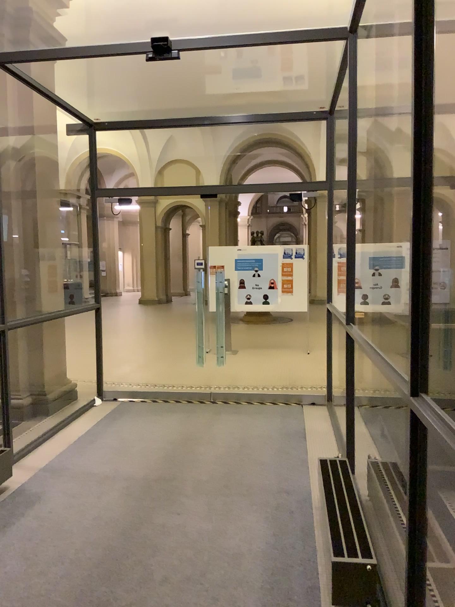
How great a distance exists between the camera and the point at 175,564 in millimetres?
2676

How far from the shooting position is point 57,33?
3.55m

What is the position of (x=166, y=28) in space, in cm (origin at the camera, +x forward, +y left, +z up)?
(355, 43, 189)

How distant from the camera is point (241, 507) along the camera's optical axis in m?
3.27

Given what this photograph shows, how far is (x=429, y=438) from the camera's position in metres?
1.75

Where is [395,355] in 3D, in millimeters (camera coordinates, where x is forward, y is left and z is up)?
(2359, -793, -276)

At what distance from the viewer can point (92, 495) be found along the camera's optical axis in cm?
347

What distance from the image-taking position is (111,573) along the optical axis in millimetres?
2600

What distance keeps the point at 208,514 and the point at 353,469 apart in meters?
0.95

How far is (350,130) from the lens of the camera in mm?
3576

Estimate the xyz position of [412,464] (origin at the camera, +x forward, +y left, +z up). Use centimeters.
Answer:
(177, -65, -59)

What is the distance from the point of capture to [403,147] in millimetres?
4988

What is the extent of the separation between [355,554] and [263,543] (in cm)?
71

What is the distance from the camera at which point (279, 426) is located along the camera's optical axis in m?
4.83

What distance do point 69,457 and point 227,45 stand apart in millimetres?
3452
